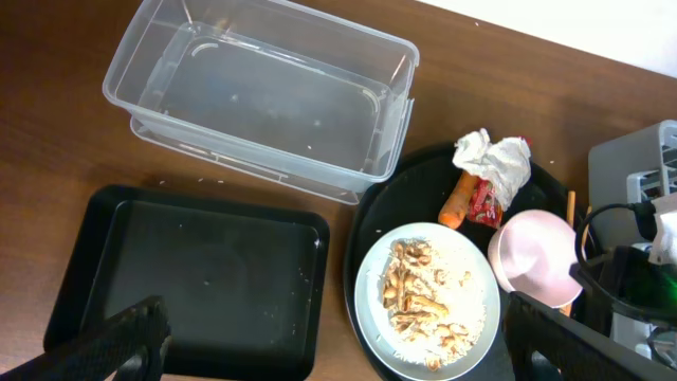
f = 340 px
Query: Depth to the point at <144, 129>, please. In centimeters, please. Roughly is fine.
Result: Around 44 centimeters.
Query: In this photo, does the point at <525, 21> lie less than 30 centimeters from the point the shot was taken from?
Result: No.
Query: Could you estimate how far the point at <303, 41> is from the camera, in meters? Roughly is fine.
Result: Around 0.47 meters.
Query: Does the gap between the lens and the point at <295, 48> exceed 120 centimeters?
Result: No.
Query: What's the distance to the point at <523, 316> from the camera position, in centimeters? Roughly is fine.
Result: Around 9 centimeters.
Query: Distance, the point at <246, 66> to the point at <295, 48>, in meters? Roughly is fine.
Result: Around 0.07 meters.
